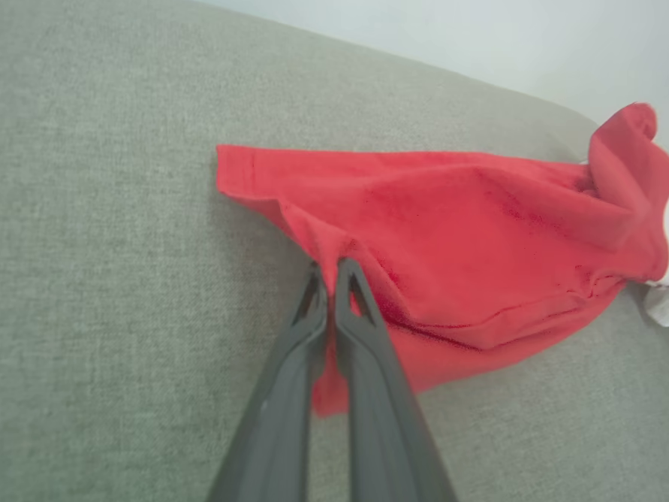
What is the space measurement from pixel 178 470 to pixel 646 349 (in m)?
0.298

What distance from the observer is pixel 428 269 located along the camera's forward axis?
0.183 metres

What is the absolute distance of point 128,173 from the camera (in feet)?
0.495

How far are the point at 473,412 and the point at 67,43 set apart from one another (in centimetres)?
27.3

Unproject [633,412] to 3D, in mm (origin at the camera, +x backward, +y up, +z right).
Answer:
(-208, -96, 177)

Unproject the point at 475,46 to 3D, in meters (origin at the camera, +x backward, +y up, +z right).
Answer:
(-0.576, 0.322, 0.223)

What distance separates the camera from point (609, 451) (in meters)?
0.186

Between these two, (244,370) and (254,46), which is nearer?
(244,370)

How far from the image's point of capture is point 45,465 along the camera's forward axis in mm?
95

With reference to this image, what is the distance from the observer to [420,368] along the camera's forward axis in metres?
0.150

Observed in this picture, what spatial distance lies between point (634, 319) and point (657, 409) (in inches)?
2.51

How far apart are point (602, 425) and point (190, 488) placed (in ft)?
0.692

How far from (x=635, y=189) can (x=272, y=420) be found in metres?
0.315

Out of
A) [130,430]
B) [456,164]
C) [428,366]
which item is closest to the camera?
[130,430]

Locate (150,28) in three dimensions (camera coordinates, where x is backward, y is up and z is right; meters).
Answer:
(-0.219, 0.136, -0.112)

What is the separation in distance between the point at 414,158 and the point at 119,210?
0.518 ft

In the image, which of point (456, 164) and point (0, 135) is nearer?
point (0, 135)

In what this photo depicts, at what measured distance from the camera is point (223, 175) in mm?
164

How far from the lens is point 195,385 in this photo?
120 millimetres

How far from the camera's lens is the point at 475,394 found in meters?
0.167

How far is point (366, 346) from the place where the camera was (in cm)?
7.5

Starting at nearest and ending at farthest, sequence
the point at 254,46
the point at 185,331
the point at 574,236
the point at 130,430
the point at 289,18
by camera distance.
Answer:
the point at 130,430, the point at 185,331, the point at 574,236, the point at 254,46, the point at 289,18

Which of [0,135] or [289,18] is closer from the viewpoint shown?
[0,135]
